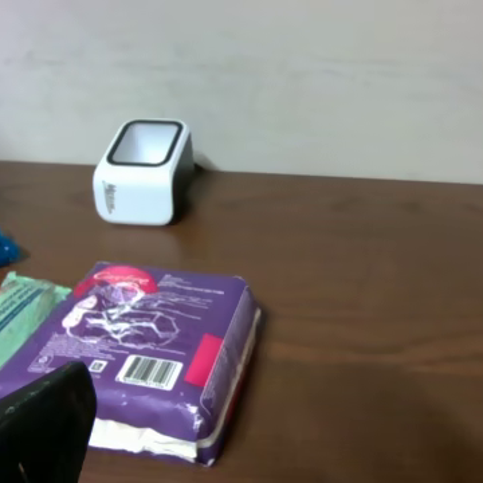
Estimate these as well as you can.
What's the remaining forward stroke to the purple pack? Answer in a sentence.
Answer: Moving straight along its axis, the tool tip reaches the level of the purple pack after 125 mm.
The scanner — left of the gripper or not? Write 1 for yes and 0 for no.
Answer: 1
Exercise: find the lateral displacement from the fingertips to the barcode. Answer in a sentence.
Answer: Relative to the jaws, the side-to-side position of the barcode is 84 mm left.
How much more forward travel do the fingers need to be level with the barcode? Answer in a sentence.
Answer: For the fingertips to be even with the barcode, the arm must advance 111 mm.
